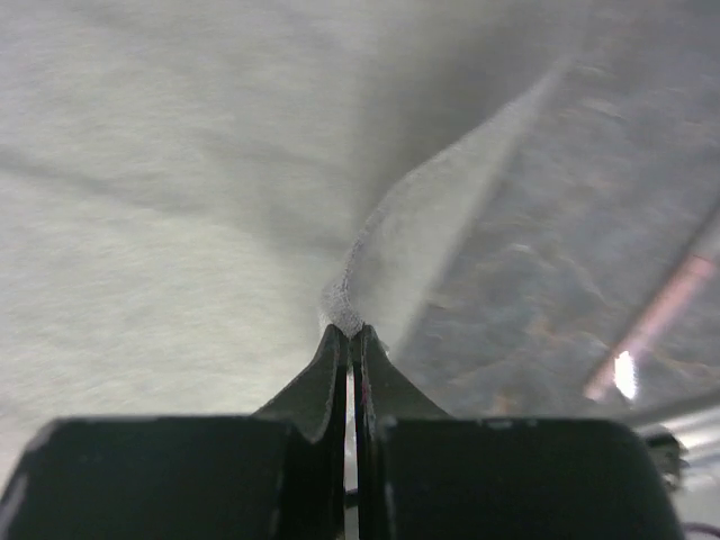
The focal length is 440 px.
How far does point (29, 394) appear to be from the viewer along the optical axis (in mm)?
285

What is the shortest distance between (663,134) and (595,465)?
0.249 m

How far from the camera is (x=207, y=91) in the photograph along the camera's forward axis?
0.200 m

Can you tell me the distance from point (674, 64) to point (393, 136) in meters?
0.136

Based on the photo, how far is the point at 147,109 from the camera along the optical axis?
20.2 cm

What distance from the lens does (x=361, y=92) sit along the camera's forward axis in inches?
8.04

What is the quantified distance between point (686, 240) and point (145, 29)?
0.303 metres

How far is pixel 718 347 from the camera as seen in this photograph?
297mm

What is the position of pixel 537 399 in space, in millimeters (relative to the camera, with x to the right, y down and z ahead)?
(129, 92, 314)

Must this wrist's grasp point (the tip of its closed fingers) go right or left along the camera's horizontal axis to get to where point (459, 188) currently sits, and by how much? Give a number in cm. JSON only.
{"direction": "right", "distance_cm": 5.5}

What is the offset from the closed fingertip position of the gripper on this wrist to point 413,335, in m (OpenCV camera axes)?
(0.037, 0.020, 0.129)

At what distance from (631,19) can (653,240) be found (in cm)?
12.1

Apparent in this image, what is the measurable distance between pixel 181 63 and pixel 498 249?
0.186 m

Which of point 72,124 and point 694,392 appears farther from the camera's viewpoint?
point 694,392

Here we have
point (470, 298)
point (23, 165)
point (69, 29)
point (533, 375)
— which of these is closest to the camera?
point (69, 29)

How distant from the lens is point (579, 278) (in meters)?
0.263

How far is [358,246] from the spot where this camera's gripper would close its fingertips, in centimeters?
10.1

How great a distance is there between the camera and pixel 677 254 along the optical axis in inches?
10.17

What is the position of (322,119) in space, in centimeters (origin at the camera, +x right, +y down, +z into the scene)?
(-1.7, -7.2, 20.9)

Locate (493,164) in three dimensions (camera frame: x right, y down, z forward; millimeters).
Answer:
(69, -55, 225)

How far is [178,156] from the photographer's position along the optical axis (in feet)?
0.703

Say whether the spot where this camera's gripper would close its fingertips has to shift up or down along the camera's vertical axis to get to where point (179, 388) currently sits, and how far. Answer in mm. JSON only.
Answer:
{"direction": "down", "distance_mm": 57}

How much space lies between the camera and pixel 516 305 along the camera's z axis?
271mm

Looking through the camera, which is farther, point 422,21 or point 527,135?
point 527,135

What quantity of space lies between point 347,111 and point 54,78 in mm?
131

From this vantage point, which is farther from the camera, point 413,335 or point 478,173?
point 413,335

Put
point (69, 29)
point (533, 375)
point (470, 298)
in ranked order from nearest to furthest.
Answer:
point (69, 29), point (470, 298), point (533, 375)
